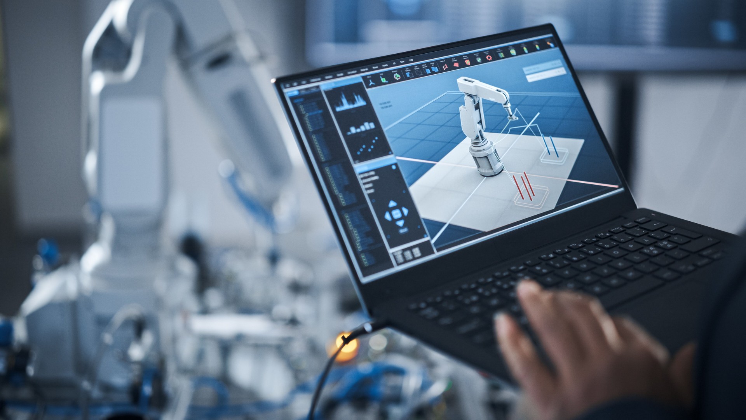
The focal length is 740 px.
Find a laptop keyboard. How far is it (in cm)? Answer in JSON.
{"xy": [574, 269], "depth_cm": 63.5}
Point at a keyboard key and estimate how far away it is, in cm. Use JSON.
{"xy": [630, 291], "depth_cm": 60.4}
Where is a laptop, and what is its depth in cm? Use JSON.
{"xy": [485, 193], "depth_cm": 66.6}
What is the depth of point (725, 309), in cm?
42.2
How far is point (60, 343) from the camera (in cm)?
90.3
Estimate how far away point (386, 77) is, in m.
0.664
